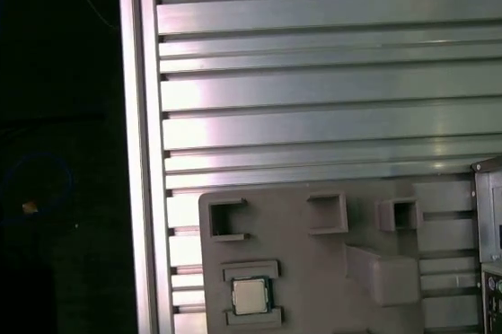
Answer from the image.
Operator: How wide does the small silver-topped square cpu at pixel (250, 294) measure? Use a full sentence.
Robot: The true width of the small silver-topped square cpu at pixel (250, 294) is 1.4 in.
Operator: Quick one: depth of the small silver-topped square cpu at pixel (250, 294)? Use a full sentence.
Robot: The depth of the small silver-topped square cpu at pixel (250, 294) is 13.6 in.
